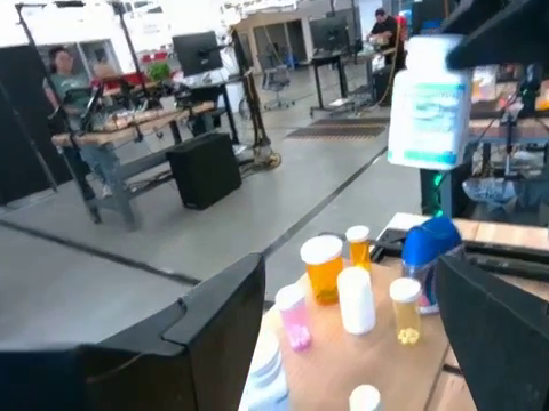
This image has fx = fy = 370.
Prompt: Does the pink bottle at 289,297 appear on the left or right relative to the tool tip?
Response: left

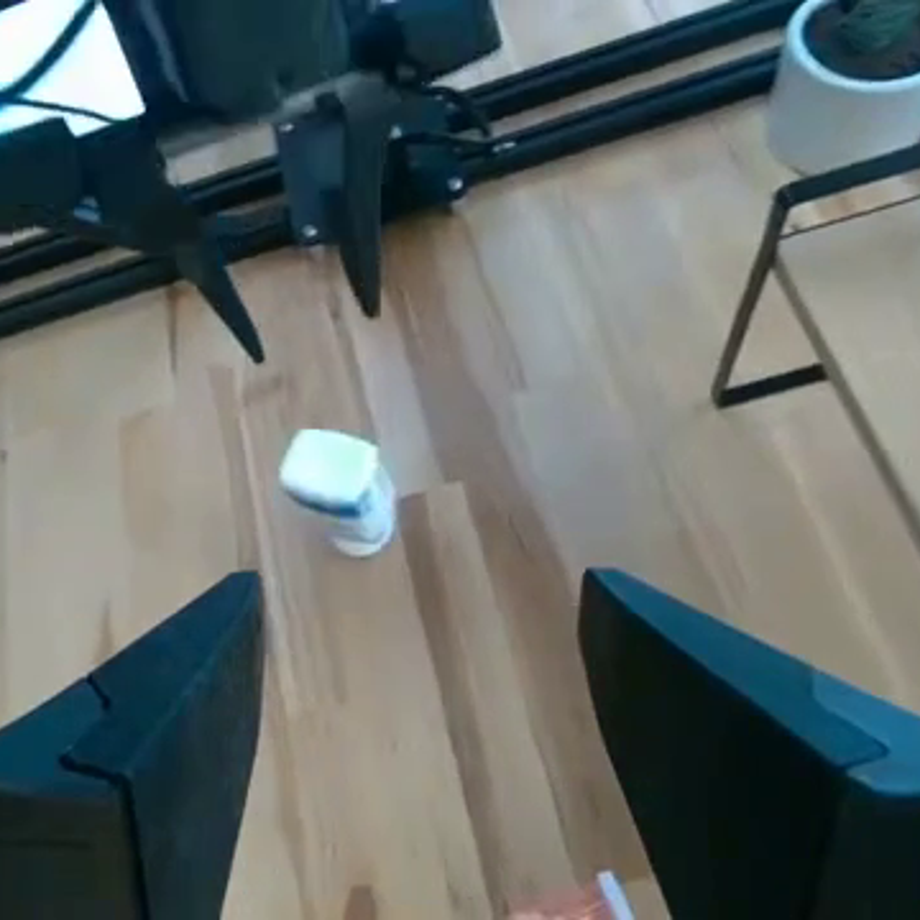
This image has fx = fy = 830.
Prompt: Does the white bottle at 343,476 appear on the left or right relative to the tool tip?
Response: left

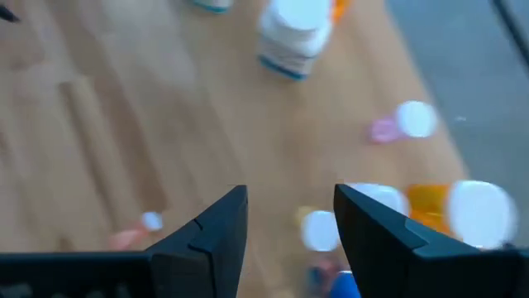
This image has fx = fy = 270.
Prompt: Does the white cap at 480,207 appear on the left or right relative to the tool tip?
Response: right

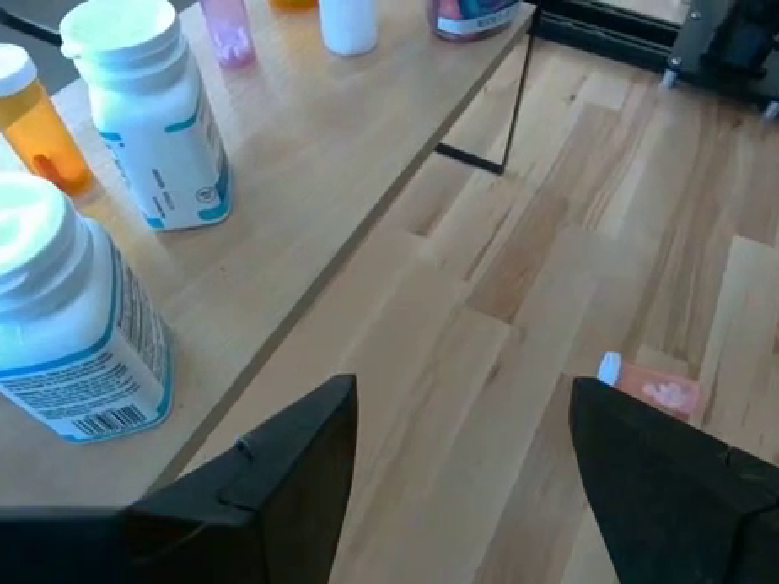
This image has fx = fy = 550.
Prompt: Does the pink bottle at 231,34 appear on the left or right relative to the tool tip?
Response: left

